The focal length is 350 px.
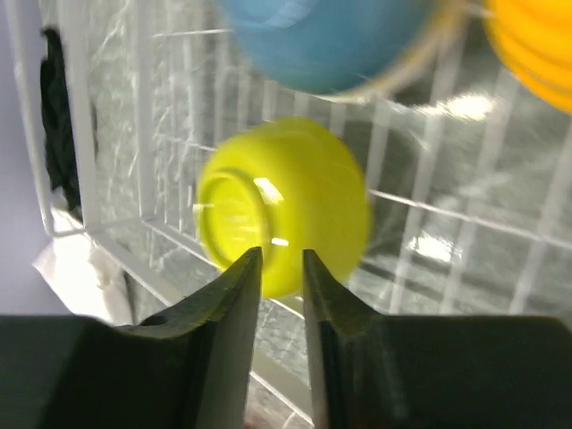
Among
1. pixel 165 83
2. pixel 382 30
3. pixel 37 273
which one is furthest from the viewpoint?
pixel 37 273

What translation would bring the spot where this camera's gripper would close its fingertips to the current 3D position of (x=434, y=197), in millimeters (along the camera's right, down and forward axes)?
(91, -28, 61)

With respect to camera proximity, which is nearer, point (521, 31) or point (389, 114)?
point (521, 31)

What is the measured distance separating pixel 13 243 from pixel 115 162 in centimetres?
39.7

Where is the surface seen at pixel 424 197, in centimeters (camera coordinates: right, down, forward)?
(8.0, -0.9, 21.5)

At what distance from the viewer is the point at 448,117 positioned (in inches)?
7.73

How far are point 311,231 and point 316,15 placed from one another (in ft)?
0.30

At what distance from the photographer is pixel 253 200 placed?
17.1 centimetres

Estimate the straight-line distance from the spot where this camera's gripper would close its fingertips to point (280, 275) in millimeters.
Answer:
32

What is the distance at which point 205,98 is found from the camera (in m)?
0.34

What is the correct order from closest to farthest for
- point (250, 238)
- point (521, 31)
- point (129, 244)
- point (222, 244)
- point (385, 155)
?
point (521, 31)
point (250, 238)
point (222, 244)
point (385, 155)
point (129, 244)

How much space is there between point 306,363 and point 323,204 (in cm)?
20.0

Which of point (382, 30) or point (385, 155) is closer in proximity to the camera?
point (382, 30)

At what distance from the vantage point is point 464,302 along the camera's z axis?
0.21 meters

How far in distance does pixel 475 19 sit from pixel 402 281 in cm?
15.8

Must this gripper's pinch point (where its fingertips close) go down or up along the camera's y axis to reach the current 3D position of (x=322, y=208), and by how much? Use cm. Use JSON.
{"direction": "up", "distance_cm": 2.0}

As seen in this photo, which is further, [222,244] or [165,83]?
[165,83]

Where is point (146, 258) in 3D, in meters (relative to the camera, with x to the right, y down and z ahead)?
(-0.212, 0.067, 0.507)

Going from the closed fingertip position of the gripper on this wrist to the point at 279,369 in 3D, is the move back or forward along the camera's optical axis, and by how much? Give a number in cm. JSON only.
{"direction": "forward", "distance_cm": 3.4}

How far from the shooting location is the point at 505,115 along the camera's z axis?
7.00 inches

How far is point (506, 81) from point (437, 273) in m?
0.11

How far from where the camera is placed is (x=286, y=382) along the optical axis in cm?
17.5

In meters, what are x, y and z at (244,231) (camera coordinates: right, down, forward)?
(-0.025, 0.010, 0.184)

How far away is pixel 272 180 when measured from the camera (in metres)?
0.17

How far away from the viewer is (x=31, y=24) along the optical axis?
64.1 centimetres

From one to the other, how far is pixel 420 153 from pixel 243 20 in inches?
4.93

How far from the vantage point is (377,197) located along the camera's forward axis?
0.774 ft
